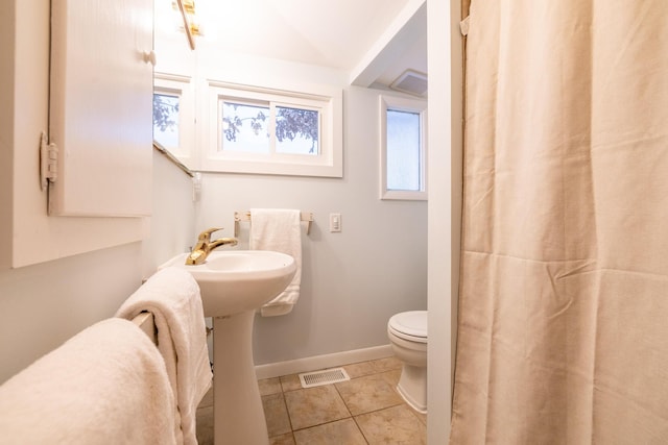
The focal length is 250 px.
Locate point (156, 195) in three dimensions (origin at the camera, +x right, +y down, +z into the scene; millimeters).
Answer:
(-593, -90, 832)

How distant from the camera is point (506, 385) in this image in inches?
25.8

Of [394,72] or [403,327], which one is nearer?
[403,327]

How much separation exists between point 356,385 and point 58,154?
1668 millimetres

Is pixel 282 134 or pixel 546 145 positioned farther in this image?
pixel 282 134

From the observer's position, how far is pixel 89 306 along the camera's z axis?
48 cm

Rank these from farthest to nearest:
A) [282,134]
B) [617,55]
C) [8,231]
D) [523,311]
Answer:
[282,134] → [523,311] → [617,55] → [8,231]

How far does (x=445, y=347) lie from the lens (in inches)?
32.7

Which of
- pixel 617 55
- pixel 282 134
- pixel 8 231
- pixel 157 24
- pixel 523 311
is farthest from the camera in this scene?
pixel 282 134

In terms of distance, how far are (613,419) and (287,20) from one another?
1881 millimetres

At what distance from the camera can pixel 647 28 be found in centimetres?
46

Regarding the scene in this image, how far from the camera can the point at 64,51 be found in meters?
0.33

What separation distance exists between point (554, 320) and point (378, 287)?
128cm

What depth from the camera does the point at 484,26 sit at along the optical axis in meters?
0.75

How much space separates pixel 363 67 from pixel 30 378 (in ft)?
6.01

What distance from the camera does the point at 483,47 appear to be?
750 millimetres

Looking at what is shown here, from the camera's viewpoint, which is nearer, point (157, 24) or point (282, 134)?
point (157, 24)

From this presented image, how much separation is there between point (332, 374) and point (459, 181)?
1.43 meters

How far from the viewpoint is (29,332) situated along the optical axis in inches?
13.8

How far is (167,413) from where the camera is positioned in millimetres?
327

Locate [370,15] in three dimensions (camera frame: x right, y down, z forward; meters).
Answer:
(0.19, -1.07, 1.29)

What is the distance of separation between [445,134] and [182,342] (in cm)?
90

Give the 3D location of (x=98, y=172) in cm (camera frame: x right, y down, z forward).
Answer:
(-39, -8, 41)
